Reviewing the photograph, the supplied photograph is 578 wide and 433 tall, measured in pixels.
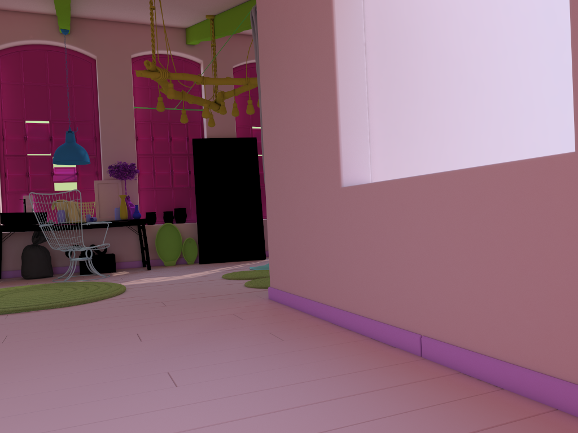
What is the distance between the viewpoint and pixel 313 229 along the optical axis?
3.68 m

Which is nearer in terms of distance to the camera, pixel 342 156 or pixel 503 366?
pixel 503 366

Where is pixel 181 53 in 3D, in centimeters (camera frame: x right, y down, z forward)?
(-189, -297, 881)

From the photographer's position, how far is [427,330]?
2.52 metres

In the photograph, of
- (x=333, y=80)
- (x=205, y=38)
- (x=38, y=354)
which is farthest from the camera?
(x=205, y=38)

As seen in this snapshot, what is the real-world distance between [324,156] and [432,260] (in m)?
1.28

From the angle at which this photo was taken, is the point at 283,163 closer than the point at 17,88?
Yes

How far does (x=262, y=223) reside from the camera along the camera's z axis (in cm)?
882

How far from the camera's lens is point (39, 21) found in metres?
7.90

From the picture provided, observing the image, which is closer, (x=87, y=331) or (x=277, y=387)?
(x=277, y=387)

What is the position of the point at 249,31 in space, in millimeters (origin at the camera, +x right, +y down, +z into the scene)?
(-695, -3330, 8745)

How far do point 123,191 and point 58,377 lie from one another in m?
6.22

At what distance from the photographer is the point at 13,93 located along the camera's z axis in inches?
313

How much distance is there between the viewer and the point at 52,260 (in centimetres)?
795

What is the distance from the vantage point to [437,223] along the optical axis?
2.41 meters

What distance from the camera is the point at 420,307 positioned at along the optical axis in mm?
2566

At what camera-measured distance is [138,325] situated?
3.69 metres

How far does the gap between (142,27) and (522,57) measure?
6.57 meters

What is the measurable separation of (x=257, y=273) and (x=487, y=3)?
3.96m

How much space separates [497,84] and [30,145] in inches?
278

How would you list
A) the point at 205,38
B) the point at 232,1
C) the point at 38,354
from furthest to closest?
the point at 205,38 > the point at 232,1 > the point at 38,354

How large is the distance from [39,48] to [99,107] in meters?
1.29

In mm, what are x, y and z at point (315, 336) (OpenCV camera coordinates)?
(162, 708, 3090)
